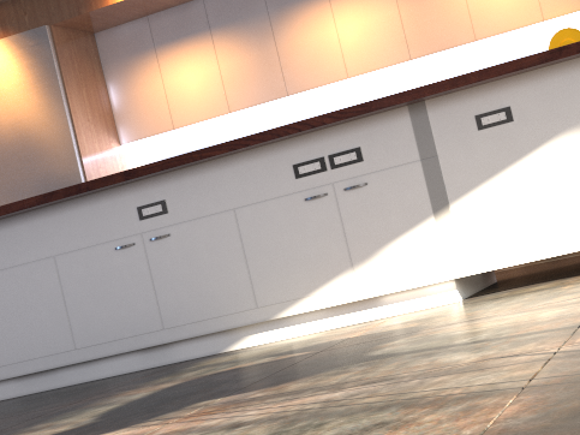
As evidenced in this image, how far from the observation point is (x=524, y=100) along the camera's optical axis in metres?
4.52

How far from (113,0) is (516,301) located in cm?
466

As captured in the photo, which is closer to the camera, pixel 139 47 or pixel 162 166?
pixel 162 166

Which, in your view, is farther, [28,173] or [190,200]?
[28,173]

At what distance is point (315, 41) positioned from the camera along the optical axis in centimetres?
774

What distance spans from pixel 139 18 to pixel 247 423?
617 cm

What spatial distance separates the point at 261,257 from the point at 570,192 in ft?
4.89

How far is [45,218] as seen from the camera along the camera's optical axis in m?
5.52

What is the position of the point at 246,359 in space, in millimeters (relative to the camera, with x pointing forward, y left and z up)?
(4438, 174, -588)

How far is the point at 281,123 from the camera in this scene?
26.7 ft

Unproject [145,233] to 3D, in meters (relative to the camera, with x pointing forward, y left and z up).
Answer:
(5.30, 0.70, -0.08)

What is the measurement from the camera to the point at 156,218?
5270mm

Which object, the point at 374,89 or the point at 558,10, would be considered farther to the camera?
the point at 374,89

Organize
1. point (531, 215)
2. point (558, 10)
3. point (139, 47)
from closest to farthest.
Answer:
1. point (531, 215)
2. point (558, 10)
3. point (139, 47)

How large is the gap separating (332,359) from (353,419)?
1.35m

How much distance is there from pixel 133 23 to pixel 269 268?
386cm

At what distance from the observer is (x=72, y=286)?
18.0ft

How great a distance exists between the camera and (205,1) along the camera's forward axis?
8.07m

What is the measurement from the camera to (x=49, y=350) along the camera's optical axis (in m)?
5.55

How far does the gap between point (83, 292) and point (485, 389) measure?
3.59 meters

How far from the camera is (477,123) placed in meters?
4.61

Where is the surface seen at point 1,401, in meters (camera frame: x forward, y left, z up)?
(5.63, 1.46, -0.94)

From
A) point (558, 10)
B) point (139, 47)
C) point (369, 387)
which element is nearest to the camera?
point (369, 387)
